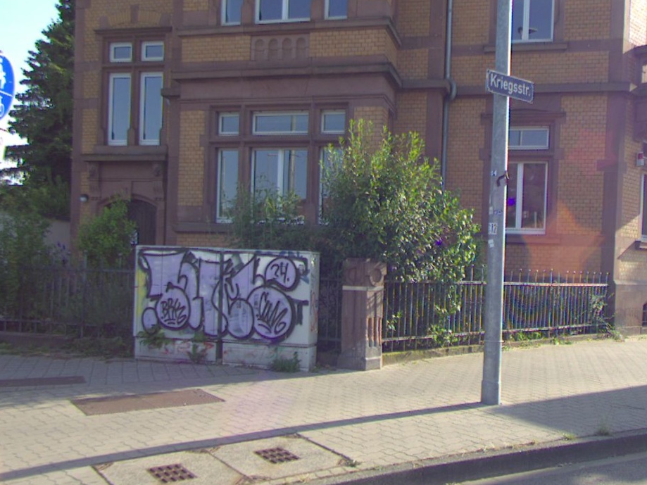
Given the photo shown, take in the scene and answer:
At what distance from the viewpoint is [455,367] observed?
8514 mm

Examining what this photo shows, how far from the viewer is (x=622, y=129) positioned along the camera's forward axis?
13.5 meters

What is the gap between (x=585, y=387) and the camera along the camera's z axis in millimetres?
7471

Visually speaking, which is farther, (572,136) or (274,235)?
(572,136)

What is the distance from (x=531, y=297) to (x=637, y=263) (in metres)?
3.28

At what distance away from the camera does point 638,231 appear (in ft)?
45.9

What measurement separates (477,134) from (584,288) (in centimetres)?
366

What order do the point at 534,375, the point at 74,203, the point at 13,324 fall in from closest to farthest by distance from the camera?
the point at 534,375 → the point at 13,324 → the point at 74,203

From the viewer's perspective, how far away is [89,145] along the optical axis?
16.7 m

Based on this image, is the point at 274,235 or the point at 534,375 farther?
the point at 274,235

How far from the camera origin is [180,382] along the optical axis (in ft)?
23.6

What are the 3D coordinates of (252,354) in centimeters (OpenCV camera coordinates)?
(-85, 131, 849)

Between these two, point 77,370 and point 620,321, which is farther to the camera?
point 620,321

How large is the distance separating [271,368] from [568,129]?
847 cm

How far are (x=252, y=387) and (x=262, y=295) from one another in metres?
1.55

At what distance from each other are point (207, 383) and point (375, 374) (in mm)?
1972

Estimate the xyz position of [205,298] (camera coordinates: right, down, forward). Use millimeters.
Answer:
(-1445, 670, 8625)

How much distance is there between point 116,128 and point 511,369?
1277cm

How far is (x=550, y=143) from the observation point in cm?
1399

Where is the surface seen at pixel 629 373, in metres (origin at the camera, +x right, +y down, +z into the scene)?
(3.82, 1.57, 8.49)

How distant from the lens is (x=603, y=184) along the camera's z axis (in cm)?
1347

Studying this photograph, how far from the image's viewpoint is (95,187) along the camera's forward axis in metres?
16.5

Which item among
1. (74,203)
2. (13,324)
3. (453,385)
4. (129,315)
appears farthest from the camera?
(74,203)
